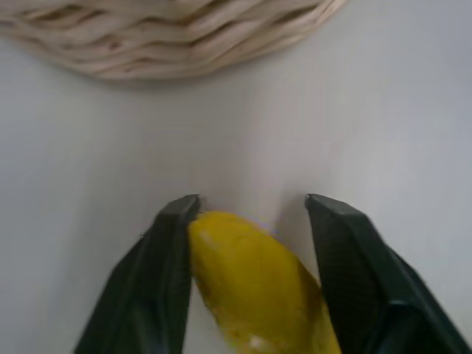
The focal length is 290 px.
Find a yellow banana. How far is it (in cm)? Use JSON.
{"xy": [251, 288], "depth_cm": 7.3}
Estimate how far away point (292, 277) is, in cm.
7.8
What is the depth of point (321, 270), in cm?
8.2
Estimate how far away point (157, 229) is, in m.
0.071
